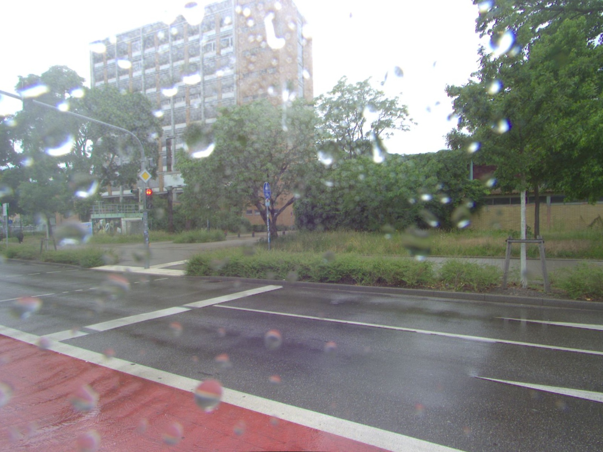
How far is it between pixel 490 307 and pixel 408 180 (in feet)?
44.5

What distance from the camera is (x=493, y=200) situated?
25739mm

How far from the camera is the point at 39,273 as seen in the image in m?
13.7

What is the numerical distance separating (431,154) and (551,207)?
26.6 ft

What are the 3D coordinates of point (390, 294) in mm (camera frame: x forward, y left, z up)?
(8677, -2055, -1538)

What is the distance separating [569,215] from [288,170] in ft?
59.3

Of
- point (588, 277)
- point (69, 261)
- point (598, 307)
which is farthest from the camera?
point (69, 261)

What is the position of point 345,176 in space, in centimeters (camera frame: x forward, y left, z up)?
(1821, -211, 231)

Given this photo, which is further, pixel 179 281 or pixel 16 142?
pixel 16 142

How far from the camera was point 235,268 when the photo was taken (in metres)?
11.5

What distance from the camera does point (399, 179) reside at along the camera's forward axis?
22282 mm

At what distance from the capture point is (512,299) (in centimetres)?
766

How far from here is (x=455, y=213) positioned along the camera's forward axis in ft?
87.0

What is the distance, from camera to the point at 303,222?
3052 cm

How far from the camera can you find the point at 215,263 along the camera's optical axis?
11937mm

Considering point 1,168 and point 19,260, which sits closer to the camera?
point 19,260

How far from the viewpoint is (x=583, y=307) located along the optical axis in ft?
23.4

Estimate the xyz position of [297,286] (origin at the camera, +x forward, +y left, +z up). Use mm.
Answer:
(10054, 108, -1571)

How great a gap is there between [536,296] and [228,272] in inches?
319

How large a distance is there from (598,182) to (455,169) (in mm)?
14601

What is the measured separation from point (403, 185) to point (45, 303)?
55.1ft

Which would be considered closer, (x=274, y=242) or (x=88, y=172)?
(x=274, y=242)

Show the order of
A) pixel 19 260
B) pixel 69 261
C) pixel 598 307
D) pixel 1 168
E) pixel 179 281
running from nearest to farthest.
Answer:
1. pixel 598 307
2. pixel 179 281
3. pixel 69 261
4. pixel 19 260
5. pixel 1 168
